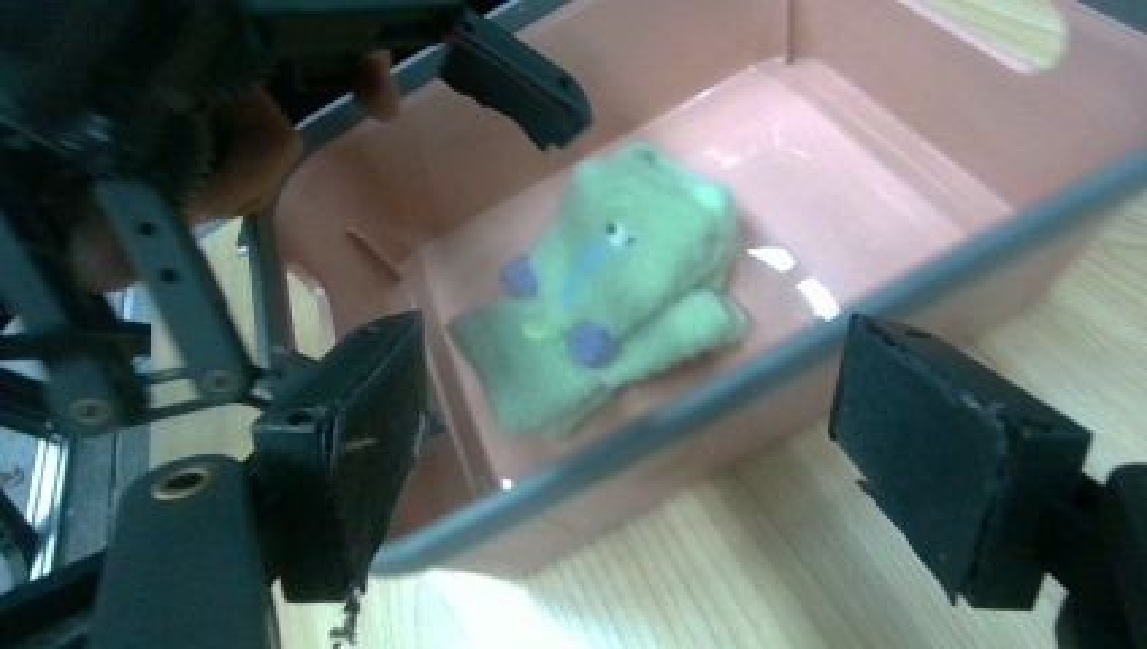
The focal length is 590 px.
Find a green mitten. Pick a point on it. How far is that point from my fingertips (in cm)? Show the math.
Where the fingertips would meet: at (619, 358), depth ≈ 11.2 cm
Green mitten: at (610, 309), depth ≈ 20.6 cm
Forward = object depth − fingertip depth = 20.6 − 11.2 = 9.4 cm
Right of the fingertips ≈ 0.4 cm
Down from the fingertips ≈ -1.1 cm
Distance = √(forward² + right² + down²) = √(9.4² + 0.4² + (-1.1)²) = 9.5 cm
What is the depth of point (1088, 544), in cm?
6.1
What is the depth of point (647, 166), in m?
0.225
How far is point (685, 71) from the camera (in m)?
0.290
